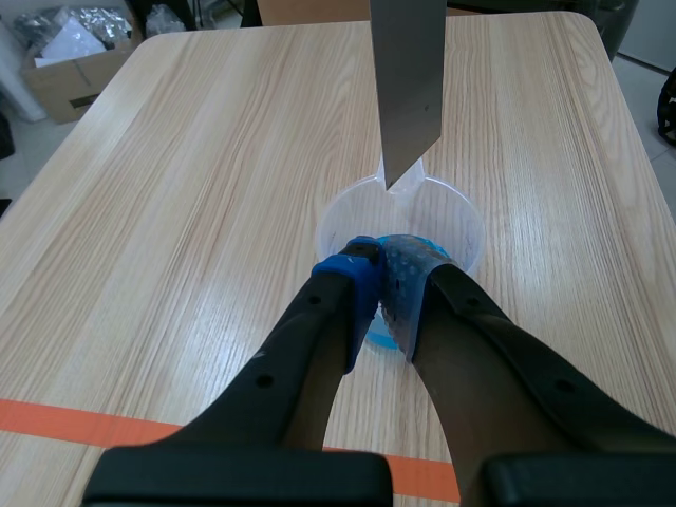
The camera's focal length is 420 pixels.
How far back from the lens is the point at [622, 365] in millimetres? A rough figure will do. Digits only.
257

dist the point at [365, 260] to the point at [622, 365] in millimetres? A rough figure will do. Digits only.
232

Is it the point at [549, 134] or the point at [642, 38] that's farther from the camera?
point at [642, 38]

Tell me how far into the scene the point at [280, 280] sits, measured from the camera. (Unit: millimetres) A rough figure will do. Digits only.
326

